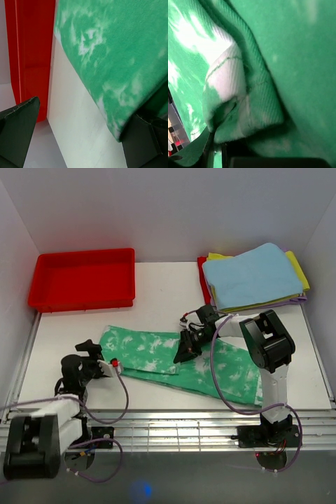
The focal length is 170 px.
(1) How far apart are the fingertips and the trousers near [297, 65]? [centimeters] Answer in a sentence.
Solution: Measured at the fingertips, my distance to the trousers near [297, 65] is 10 centimeters.
